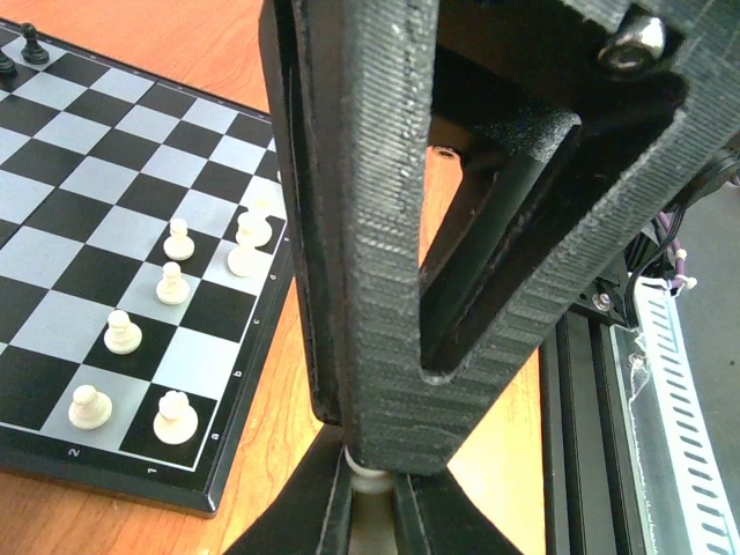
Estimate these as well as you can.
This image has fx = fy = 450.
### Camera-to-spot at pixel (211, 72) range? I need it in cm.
About 39.4 cm from the camera.

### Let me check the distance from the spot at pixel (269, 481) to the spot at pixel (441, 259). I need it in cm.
It's about 17.3 cm.

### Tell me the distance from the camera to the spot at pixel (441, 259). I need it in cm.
The spot at pixel (441, 259) sits about 8.6 cm away.

